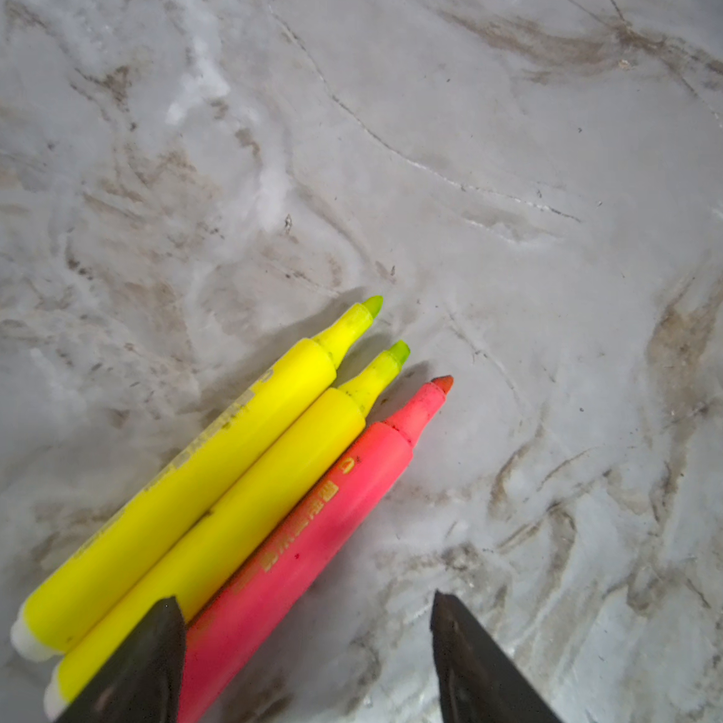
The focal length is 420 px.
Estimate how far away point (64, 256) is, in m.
0.126
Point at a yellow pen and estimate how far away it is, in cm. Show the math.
Location: (132, 541)
Endpoints: (178, 453), (220, 495)
Apparent size = √((220 - 178)² + (495 - 453)²) = 59 px
Actual size ≈ 1.5 cm
Distance = focal length × actual size / apparent size = 420 × 1.5 / 59 = 10.7 cm
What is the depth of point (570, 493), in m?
0.137
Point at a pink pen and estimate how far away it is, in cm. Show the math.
Location: (245, 611)
Endpoints: (277, 527), (324, 566)
Apparent size = √((324 - 277)² + (566 - 527)²) = 61 px
Actual size ≈ 1.5 cm
Distance = focal length × actual size / apparent size = 420 × 1.5 / 61 = 10.3 cm
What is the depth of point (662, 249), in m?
0.161
